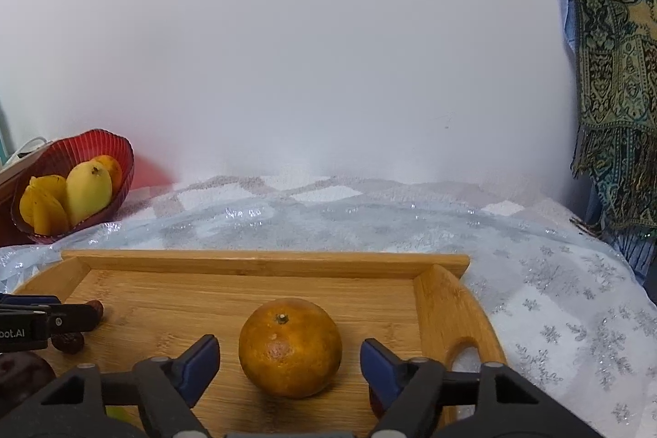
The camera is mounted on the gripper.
<question>If the aim is to nudge the dark round fruit near column 70, row 342 so it ends up further from the orange near column 291, row 348, should the gripper contact the dark round fruit near column 70, row 342 on its left or right side from the camera's perspective?</question>
<answer>right</answer>
<question>In image terms, which way, left or right, should the gripper shift to go from the dark round fruit near column 70, row 342 over to the orange near column 291, row 348?</question>
<answer>right</answer>
<question>Does the left side of the frame lie nearer to the tray near column 161, row 299 than the right side does?</question>
<answer>yes</answer>
